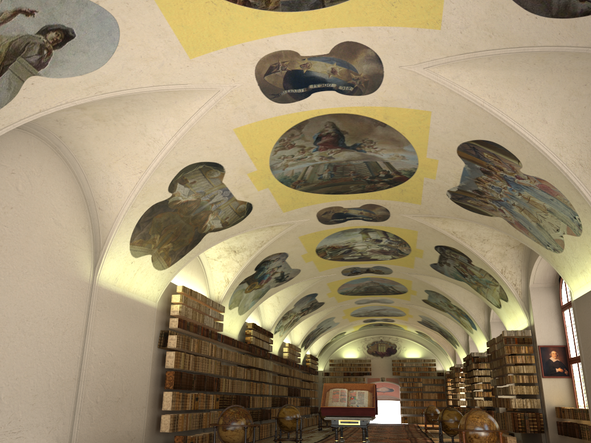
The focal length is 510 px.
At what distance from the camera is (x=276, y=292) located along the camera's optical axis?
76.2 ft

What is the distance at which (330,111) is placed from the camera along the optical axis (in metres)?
11.1

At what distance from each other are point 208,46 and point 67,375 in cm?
726

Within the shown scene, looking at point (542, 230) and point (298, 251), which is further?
point (298, 251)

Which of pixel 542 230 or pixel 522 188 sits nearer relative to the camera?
pixel 522 188

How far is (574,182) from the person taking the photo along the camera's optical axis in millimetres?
9910

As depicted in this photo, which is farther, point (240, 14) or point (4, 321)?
point (4, 321)

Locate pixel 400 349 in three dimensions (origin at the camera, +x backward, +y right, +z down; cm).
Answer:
(-4186, 862, 962)

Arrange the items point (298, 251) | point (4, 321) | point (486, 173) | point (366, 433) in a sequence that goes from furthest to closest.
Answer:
point (298, 251)
point (366, 433)
point (486, 173)
point (4, 321)

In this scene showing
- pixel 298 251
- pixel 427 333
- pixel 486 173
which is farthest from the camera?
pixel 427 333

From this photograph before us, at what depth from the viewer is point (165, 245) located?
45.4 feet

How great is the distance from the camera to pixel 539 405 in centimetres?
1589

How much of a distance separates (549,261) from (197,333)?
1037cm

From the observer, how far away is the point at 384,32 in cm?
851

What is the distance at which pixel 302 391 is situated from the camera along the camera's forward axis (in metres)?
33.5

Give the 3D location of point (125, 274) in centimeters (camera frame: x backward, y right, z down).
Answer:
(-1284, -426, 108)

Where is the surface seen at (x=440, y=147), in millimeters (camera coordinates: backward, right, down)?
(-11745, 3332, -1924)

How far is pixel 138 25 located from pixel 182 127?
2864 mm

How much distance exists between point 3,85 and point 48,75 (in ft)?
2.14

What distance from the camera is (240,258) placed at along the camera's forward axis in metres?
18.5

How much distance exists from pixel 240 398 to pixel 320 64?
14.7 meters

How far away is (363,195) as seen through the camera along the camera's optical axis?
1546 cm

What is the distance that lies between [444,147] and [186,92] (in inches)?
231
